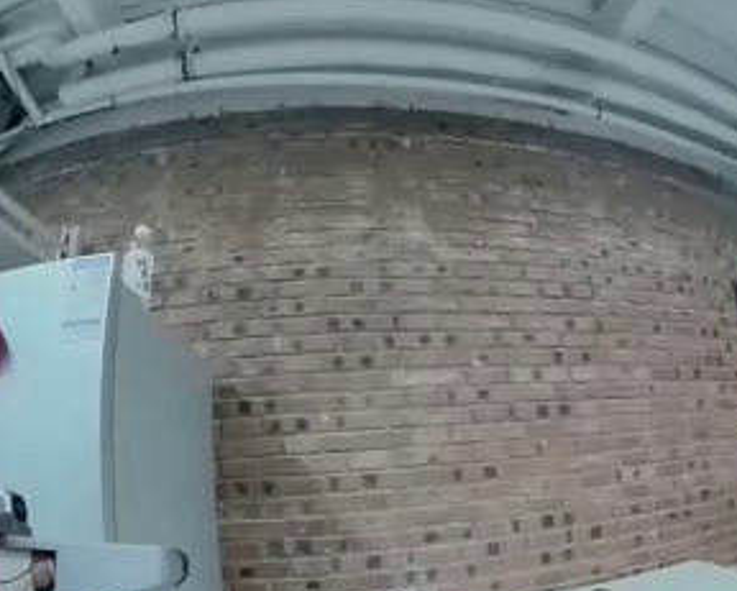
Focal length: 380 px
<question>Estimate how far from the lens pixel (477, 241) is. In meters, please. Format: JSON</question>
<answer>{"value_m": 1.32}</answer>
<question>Let me know the depth of pixel (264, 338). In meters, please. Format: JSON</question>
<answer>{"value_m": 1.13}</answer>
<question>Would you say pixel (528, 387) sits under 0.5 m away from the camera? Format: JSON</question>
<answer>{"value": false}</answer>
<question>Does pixel (359, 80) fall at a range of less than 1 m from the camera? Format: JSON</question>
<answer>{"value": false}</answer>
